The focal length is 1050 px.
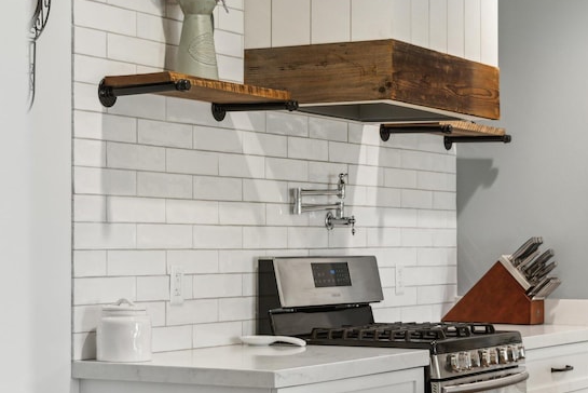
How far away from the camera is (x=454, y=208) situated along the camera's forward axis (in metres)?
4.92

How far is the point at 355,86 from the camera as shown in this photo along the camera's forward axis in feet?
11.5

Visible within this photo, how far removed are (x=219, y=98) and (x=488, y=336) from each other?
123 cm

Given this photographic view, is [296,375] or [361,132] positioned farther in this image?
[361,132]

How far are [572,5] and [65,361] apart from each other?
9.40 ft

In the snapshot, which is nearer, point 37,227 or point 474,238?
point 37,227

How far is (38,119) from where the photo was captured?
9.62 ft

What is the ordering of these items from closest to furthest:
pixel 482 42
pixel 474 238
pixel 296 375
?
pixel 296 375 → pixel 482 42 → pixel 474 238

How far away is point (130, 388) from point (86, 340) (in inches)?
8.7

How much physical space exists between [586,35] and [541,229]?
0.88m

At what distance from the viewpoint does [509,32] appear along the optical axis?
4.87 m

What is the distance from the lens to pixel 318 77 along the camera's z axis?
11.8 feet

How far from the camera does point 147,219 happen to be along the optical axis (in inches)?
129

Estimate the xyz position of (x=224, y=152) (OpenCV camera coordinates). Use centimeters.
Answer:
(-24, -15, 359)

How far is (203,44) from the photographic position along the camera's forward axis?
10.7 feet

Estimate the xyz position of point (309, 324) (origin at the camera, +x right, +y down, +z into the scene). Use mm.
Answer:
(54, 460, 3797)

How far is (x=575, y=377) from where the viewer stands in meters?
4.32

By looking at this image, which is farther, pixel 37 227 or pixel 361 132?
pixel 361 132

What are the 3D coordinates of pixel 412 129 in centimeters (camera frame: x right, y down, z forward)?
(49, -28, 439)

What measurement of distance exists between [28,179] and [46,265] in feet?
0.80

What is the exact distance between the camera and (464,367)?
3.42 m

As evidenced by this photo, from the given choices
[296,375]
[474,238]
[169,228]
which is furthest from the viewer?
[474,238]

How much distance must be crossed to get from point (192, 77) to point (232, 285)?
0.83m
